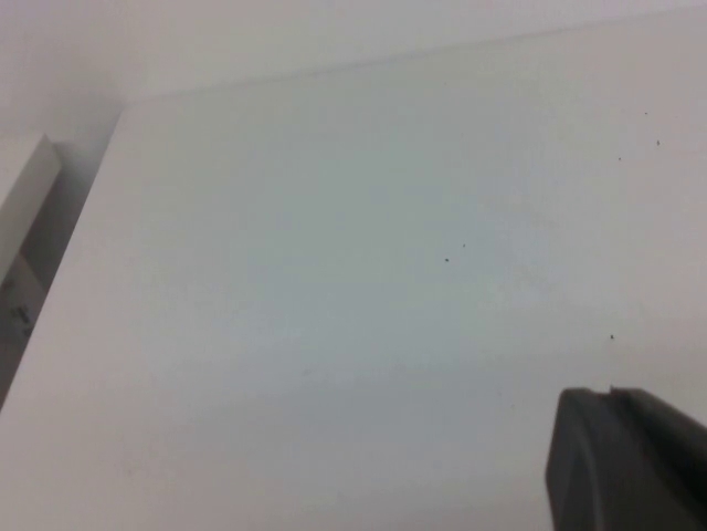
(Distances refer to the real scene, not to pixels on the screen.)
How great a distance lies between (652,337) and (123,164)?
381mm

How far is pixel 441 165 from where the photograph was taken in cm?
42.1

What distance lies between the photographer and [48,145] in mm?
573

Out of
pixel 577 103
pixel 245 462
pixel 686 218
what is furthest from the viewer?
pixel 577 103

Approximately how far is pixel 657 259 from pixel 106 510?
0.885 feet

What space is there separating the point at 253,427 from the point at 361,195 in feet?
0.569

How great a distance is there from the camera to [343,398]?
11.59 inches

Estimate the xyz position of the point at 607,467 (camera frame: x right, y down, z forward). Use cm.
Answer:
(3.3, 2.5, 8.8)

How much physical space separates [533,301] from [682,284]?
66 millimetres

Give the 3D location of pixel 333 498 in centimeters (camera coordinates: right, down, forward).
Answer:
(-0.9, 8.7, 25.9)

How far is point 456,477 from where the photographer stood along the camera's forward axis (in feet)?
0.841

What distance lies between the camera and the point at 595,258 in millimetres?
332

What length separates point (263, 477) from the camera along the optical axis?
0.272m

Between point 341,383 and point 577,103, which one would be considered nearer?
point 341,383

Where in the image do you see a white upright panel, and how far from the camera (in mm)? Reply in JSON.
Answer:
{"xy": [24, 204], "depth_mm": 521}

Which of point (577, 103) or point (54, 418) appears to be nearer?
point (54, 418)

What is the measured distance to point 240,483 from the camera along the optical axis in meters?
0.271

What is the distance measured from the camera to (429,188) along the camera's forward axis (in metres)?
0.404
